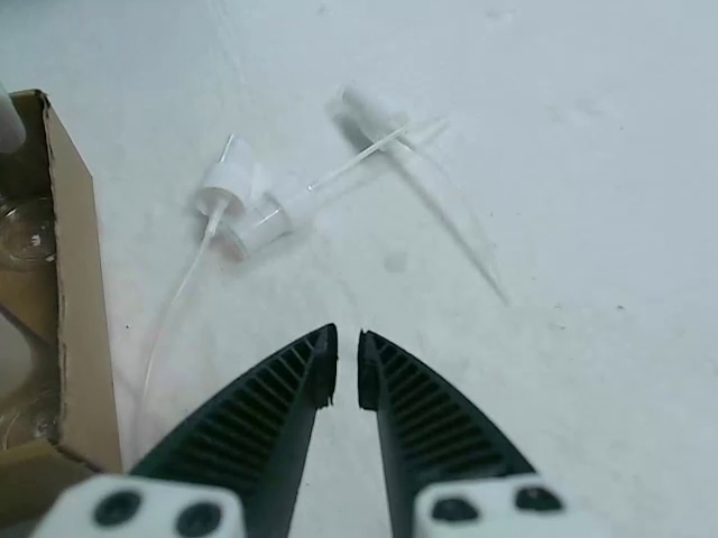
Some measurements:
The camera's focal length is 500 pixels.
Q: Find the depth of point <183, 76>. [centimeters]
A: Estimated at 30.8 centimeters.
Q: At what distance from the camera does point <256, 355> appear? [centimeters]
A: 21.5 centimeters from the camera.
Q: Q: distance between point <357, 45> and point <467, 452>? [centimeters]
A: About 30.4 centimeters.
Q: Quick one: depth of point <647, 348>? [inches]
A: That's 8.8 inches.
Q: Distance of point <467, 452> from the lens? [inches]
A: That's 3.5 inches.
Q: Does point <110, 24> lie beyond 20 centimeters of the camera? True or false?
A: true
